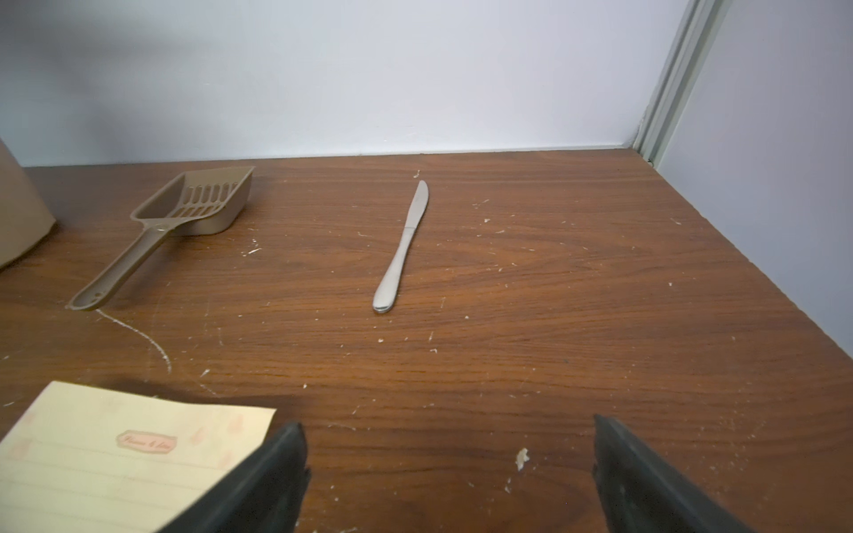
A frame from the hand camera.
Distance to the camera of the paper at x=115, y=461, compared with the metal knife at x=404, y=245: closer.
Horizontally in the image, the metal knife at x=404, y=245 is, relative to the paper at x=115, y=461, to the right.
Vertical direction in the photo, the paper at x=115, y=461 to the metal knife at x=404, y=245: up.
